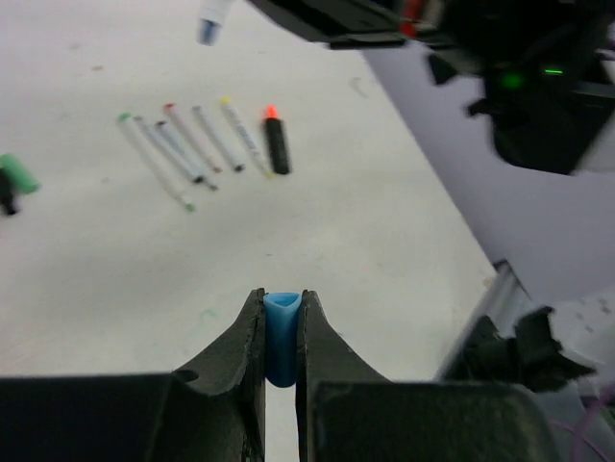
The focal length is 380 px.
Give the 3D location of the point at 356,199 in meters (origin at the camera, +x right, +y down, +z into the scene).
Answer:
(0.061, -0.049, 0.542)

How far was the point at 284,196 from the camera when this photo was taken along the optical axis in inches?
17.86

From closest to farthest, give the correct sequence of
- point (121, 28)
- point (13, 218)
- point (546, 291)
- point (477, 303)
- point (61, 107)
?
1. point (13, 218)
2. point (61, 107)
3. point (121, 28)
4. point (477, 303)
5. point (546, 291)

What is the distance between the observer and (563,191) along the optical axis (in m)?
0.664

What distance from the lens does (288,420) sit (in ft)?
1.125

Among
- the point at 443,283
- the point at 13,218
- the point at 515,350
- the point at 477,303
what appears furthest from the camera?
the point at 477,303

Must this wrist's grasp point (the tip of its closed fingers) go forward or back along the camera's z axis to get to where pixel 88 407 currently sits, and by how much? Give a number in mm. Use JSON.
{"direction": "back", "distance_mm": 116}

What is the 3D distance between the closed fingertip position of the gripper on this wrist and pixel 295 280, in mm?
267

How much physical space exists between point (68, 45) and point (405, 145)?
1.776ft

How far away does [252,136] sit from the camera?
460 millimetres

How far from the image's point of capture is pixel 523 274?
75.6 centimetres

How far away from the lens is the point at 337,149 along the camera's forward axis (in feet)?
1.850

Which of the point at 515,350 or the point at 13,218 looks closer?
the point at 13,218

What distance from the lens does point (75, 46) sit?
35.8 cm

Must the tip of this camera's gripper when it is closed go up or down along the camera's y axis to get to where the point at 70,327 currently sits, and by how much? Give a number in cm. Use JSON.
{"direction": "down", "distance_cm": 4.3}

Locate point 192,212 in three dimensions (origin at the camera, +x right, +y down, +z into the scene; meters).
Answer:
(-0.118, -0.021, 0.367)

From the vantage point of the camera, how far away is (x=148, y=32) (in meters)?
0.422

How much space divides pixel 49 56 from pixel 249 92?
0.719 ft

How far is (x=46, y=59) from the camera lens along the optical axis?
335mm

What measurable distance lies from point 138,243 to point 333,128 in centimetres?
35.9

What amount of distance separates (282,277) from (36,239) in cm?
21.9

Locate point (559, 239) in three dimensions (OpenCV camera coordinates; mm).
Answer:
(461, 10, 694)

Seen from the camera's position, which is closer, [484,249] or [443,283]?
[443,283]

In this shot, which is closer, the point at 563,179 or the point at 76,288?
the point at 76,288

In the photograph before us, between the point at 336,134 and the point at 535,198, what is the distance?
0.408 m

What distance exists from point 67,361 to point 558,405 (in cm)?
72.9

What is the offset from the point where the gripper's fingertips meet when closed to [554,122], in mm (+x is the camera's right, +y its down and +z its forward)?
(145, -87, 61)
